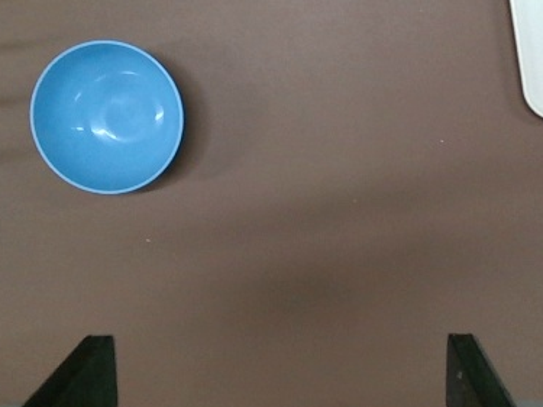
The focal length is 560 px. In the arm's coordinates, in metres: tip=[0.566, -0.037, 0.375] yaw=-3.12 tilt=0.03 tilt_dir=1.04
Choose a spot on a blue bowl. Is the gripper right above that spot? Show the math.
Blue bowl: pixel (109, 118)
Going straight down, the gripper lands at: (314, 154)
Error right in the image ~ -0.192 m
Error up in the image ~ 0.040 m
Image right, in the arm's axes = (cos(yaw), sin(yaw)) = (cos(-3.12), sin(-3.12)) = (-1.000, -0.022)
Image up, in the arm's axes = (-sin(yaw), cos(yaw)) = (0.022, -1.000)
Move = error right * image right + error up * image up = -0.192 * (-1.000, -0.022) + 0.040 * (0.022, -1.000) = (0.193, -0.036) m
New position = tip + move = (0.566, -0.037) + (0.193, -0.036) = (0.759, -0.073) m
Length of the move = sqrt(0.193**2 + (-0.036)**2) = 0.196 m
Lined up (within 0.02 m)? 0.196 >= 0.02, so no
